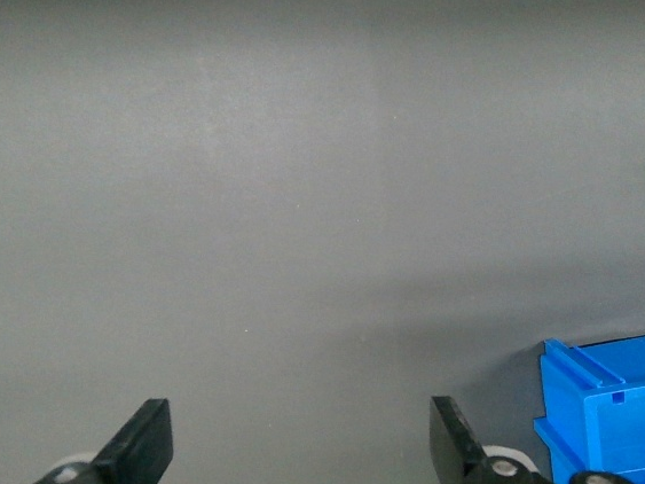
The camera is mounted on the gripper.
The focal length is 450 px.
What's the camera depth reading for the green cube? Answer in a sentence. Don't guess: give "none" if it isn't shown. none
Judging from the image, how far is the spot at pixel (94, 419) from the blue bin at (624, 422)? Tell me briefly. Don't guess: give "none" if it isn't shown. Around 0.749 meters, point to point.
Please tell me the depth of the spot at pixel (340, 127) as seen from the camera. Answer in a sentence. It's 0.561 meters away.
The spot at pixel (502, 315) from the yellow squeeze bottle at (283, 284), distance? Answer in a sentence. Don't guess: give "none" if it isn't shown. none
